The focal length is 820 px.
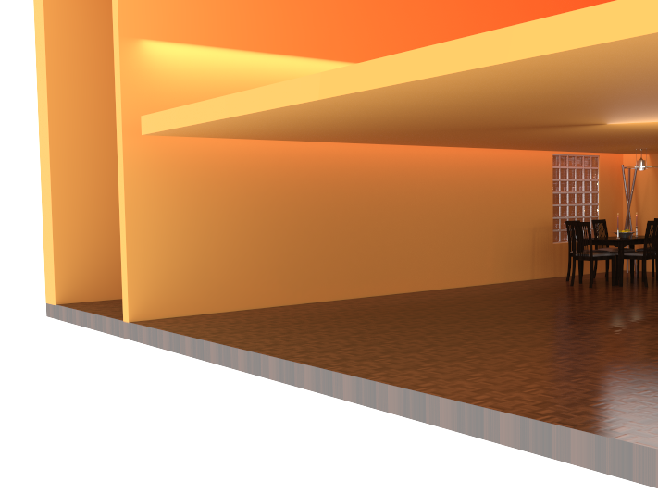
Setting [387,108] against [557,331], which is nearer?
[387,108]

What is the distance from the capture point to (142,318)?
776 centimetres

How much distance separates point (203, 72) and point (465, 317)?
11.4 ft

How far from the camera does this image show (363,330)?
688 cm

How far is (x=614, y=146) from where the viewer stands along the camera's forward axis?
1017 centimetres

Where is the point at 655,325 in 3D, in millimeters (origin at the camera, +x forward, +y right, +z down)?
(6901, 2726, 658)

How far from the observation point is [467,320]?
738 centimetres

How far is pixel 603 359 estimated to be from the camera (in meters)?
5.43

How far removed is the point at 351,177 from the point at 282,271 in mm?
1392

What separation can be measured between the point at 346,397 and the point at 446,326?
213 cm

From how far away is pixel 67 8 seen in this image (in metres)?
9.28

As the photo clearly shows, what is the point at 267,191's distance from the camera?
859 centimetres

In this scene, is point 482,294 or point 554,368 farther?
point 482,294

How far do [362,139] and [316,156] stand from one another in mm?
878

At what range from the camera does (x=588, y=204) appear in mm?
11997

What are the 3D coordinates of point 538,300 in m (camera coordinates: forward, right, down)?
(8.84, 2.24, 0.58)

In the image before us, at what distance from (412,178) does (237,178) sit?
2.43 m

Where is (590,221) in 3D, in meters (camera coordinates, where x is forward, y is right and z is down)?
(12.03, 3.81, -0.36)

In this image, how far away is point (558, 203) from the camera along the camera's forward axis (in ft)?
37.9

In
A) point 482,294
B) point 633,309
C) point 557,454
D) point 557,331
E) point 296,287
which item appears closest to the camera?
point 557,454

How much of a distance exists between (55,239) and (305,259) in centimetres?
288

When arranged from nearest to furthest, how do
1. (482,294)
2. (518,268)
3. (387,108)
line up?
(387,108) < (482,294) < (518,268)

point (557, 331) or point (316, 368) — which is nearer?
point (316, 368)
